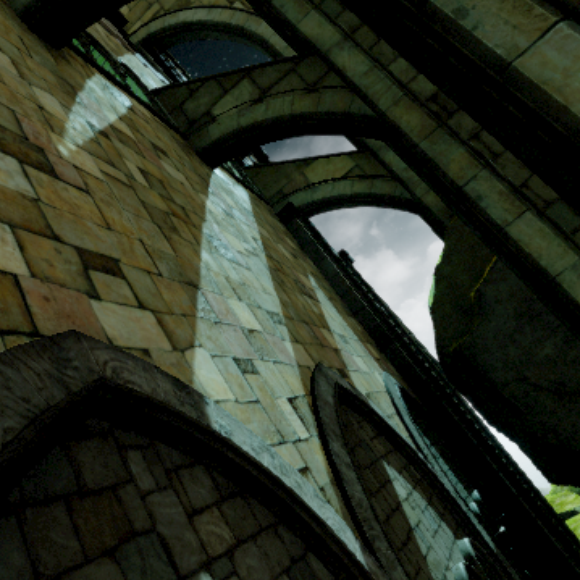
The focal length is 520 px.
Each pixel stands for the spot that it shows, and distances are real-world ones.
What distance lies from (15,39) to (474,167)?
20.6ft

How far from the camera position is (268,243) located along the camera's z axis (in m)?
9.65

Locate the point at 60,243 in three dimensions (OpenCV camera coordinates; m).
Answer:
(-1.45, -0.30, 3.12)

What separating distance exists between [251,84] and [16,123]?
6492mm

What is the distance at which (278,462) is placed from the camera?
11.5 feet

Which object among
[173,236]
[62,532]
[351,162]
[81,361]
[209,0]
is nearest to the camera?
[62,532]

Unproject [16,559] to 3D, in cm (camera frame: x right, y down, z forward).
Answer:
(-89, 87, 166)

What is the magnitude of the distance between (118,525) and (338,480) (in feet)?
8.20

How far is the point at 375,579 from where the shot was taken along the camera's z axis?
355cm

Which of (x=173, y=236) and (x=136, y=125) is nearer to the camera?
(x=173, y=236)

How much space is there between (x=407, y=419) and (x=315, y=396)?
12.5 ft

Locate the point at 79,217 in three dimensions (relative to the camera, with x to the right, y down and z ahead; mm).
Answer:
(-1534, -535, 3605)

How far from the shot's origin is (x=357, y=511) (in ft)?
13.5

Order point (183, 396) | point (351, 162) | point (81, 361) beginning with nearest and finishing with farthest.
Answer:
point (81, 361) < point (183, 396) < point (351, 162)

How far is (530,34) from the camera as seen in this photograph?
11.8ft

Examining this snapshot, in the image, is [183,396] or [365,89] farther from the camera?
[365,89]

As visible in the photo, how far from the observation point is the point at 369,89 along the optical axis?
28.2ft

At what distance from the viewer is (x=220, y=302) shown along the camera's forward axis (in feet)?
16.2

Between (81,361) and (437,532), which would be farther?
(437,532)

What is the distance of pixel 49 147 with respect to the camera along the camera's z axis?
3.98 metres

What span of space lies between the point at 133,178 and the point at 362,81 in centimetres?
498

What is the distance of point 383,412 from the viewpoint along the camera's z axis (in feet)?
25.4

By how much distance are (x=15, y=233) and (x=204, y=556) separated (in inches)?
77.1
